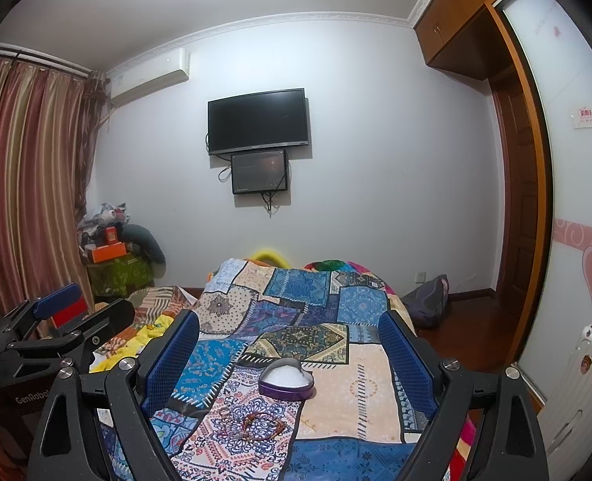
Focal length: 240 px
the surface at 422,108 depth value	1.53 m.
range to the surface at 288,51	1.51 m.
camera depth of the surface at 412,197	1.66 m.
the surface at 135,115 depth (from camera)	1.67 m.
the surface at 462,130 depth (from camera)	1.53 m.
